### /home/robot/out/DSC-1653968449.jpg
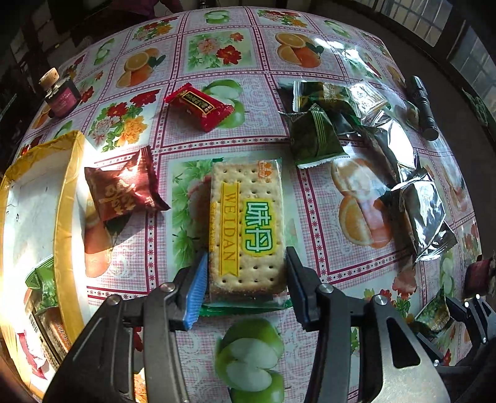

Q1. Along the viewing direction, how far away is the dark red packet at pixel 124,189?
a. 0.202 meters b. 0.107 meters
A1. b

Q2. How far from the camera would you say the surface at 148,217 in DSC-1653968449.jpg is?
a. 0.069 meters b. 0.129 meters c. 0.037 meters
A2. b

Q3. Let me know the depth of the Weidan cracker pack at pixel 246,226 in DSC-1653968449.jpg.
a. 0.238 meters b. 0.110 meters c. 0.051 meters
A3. b

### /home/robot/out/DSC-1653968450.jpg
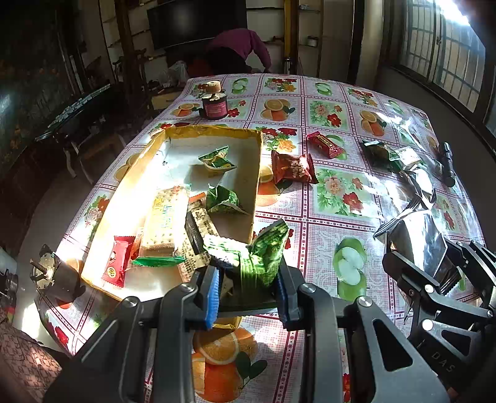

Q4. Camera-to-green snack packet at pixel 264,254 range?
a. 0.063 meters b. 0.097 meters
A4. b

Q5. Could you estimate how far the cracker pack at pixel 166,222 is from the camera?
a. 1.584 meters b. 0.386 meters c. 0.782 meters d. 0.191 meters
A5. d

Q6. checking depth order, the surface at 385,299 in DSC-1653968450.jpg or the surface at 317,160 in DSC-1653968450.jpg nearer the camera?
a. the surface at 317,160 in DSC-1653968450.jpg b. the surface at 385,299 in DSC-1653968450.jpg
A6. b

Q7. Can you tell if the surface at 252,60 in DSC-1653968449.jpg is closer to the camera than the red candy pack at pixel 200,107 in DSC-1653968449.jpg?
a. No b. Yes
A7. a

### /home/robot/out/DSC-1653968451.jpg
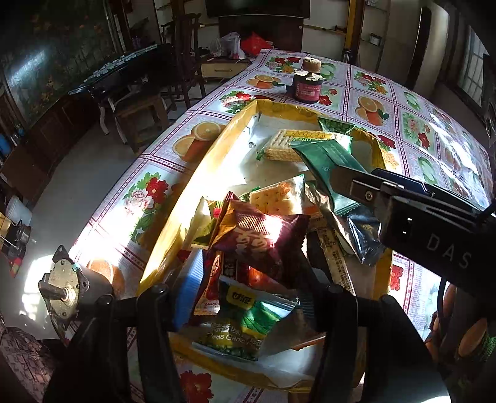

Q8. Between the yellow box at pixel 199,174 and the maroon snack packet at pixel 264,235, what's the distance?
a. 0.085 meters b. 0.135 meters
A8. a

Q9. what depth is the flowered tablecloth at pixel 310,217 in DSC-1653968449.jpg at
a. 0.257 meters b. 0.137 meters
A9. b

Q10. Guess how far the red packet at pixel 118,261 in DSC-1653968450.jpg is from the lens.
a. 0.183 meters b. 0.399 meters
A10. a

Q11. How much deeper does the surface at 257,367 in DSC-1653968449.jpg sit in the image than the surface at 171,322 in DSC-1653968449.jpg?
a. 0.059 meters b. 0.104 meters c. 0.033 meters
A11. c

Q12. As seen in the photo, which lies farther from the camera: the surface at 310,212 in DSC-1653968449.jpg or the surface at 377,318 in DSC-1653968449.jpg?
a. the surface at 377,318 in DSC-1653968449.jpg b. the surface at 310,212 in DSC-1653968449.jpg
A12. b

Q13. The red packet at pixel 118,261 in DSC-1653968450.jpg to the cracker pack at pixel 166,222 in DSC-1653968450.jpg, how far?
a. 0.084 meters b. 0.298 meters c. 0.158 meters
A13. a

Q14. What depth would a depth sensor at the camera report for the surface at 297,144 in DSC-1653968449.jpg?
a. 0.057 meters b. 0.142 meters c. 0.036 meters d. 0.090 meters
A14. b

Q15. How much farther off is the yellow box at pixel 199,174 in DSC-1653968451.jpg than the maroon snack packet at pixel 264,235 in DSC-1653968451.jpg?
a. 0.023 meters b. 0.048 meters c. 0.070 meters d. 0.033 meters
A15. b

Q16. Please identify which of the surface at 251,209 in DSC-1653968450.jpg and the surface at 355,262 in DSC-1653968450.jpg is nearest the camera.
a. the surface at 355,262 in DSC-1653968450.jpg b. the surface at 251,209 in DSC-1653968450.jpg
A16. a

